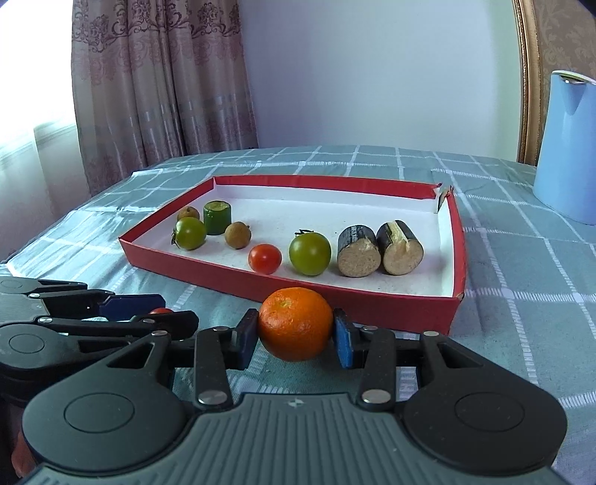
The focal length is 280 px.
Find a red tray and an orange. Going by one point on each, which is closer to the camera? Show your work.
Red tray: at (231, 279), depth ≈ 20.2 cm
Orange: at (295, 322), depth ≈ 12.1 cm
Depths: 12.1 < 20.2
Closer: orange
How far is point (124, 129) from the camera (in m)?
0.815
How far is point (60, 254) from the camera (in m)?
0.315
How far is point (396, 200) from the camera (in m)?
0.304
